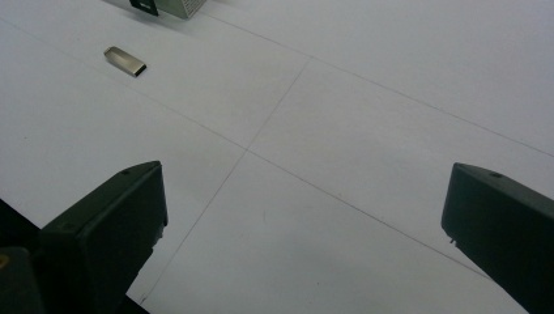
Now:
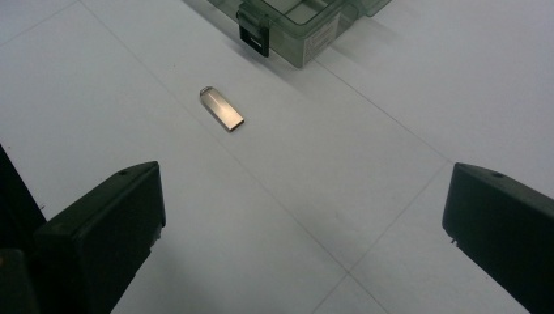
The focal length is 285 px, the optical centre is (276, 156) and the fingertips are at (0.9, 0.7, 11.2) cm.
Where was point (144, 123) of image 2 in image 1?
[58, 87]
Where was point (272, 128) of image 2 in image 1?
[171, 66]
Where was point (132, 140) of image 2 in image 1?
[49, 103]
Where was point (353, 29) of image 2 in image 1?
out of view
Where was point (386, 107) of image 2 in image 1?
[259, 32]
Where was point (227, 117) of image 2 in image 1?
[130, 65]
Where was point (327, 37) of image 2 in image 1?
out of view
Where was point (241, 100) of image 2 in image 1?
[140, 51]
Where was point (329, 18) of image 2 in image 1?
out of view
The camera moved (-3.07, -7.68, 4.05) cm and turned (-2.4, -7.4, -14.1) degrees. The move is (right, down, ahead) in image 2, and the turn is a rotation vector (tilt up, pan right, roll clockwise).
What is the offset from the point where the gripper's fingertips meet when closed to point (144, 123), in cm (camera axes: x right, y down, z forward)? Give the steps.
Match in image 1: (58, 87)
Lens distortion: small
Corrected for the turn = (58, 87) rotated by (2.4, 7.4, 14.1) degrees = (131, 37)
Parallax in y = 37 − 123 = -86 px
Pixels from centre = 37 − 156 = -119 px
Depth = (focal length × move down − pixels from centre × move ahead) ÷ parallax = (285 × (-7.68) − (-119) × 4.05) ÷ (-86) = (-2188.8 − (-481.95)) ÷ (-86) = -1706.85 ÷ (-86) = 19.8 cm
Right of the camera = (x − centre x) × depth ÷ focal length = (144 − 276) × 19.8 ÷ 285 = -9.2 cm
Down from the camera = (y − centre y) × depth ÷ focal length = (123 − 156) × 19.8 ÷ 285 = -2.3 cm
Offset = (right, down, depth) − fingertips = (-9.2, -2.3, 19.8) − (0.9, 0.7, 11.2) = (-10.1, -3.0, 8.6) cm
Would closing now pinch that exact spot? no
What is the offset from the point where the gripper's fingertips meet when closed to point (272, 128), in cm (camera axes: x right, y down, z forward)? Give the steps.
Match in image 1: (171, 66)
Lens distortion: small
Corrected for the turn = (171, 66) rotated by (2.4, 7.4, 14.1) degrees = (235, 38)
Parallax in y = 38 − 128 = -90 px
Pixels from centre = 38 − 156 = -118 px
Depth = (focal length × move down − pixels from centre × move ahead) ÷ parallax = (285 × (-7.68) − (-118) × 4.05) ÷ (-90) = (-2188.8 − (-477.9)) ÷ (-90) = -1710.9 ÷ (-90) = 19.0 cm
Right of the camera = (x − centre x) × depth ÷ focal length = (272 − 276) × 19.0 ÷ 285 = -0.3 cm
Down from the camera = (y − centre y) × depth ÷ focal length = (128 − 156) × 19.0 ÷ 285 = -1.9 cm
Offset = (right, down, depth) − fingertips = (-0.3, -1.9, 19.0) − (0.9, 0.7, 11.2) = (-1.2, -2.6, 7.8) cm
Would closing now pinch that exact spot? no
